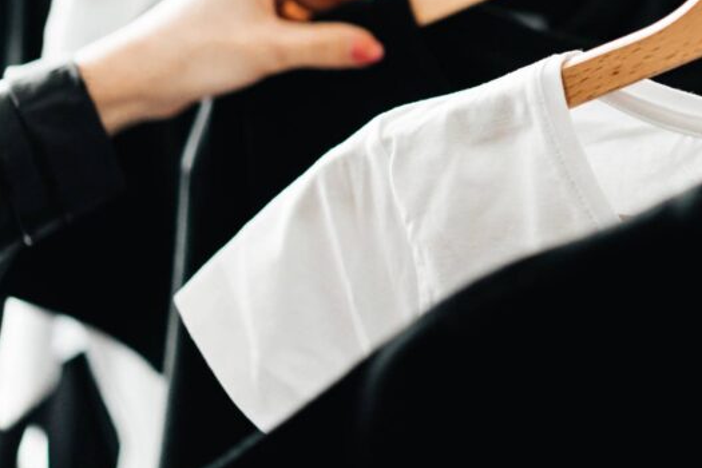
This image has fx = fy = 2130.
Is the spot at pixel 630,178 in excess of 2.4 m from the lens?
Nope
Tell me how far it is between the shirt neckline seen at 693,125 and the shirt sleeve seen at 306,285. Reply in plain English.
Straight-line distance, the shirt neckline seen at 693,125 to the shirt sleeve seen at 306,285: 0.26 m.
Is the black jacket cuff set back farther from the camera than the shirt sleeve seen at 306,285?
Yep
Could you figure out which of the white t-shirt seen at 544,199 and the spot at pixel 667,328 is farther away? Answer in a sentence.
For the white t-shirt seen at 544,199 versus the spot at pixel 667,328, the deeper object is the white t-shirt seen at 544,199.
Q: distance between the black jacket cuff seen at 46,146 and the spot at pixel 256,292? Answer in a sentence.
The actual distance between the black jacket cuff seen at 46,146 and the spot at pixel 256,292 is close to 0.28 m.
